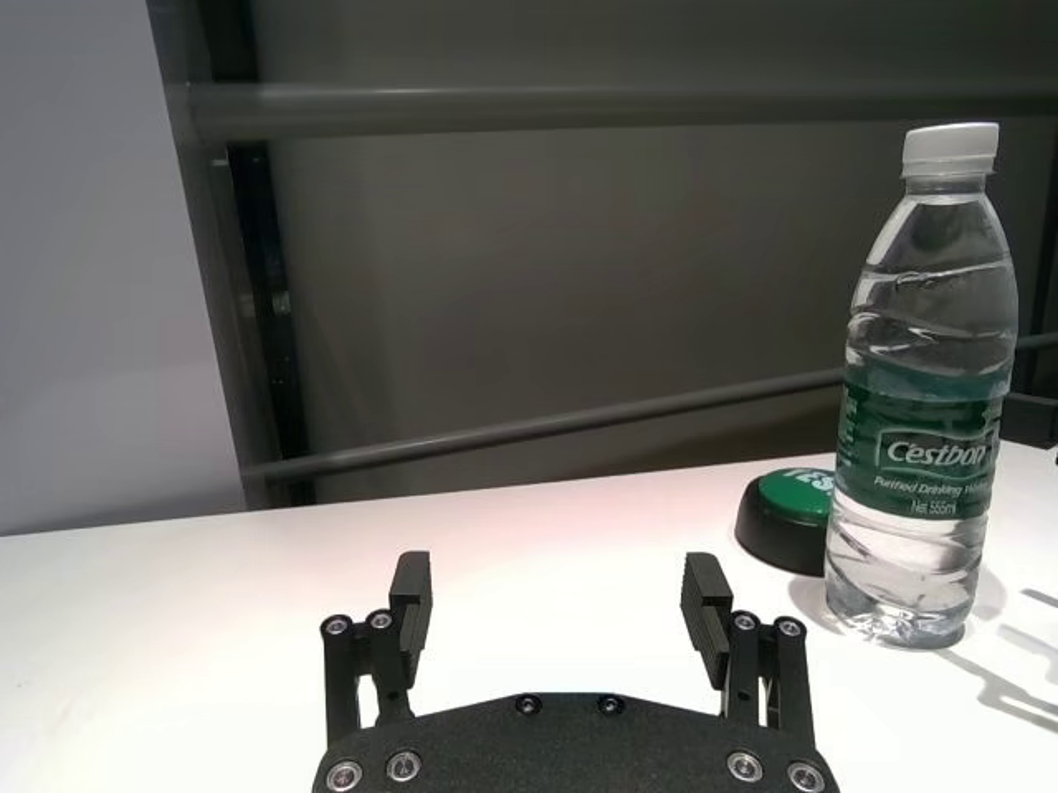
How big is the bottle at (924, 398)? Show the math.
True size ≈ 21.7 cm
Endpoints: (897, 645), (955, 125)
Size in pixels = √((955 − 897)² + (645 − 125)²) = 523 px
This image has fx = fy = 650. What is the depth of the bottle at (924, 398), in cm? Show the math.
Depth = focal length × true size / size in pixels = 650 × 21.7 / 523 = 27.0 cm
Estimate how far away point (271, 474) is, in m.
0.65
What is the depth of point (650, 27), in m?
0.81
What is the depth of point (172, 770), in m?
0.25
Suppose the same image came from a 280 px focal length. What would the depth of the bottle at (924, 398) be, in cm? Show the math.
Depth = focal length × true size / size in pixels = 280 × 21.7 / 523 = 11.6 cm
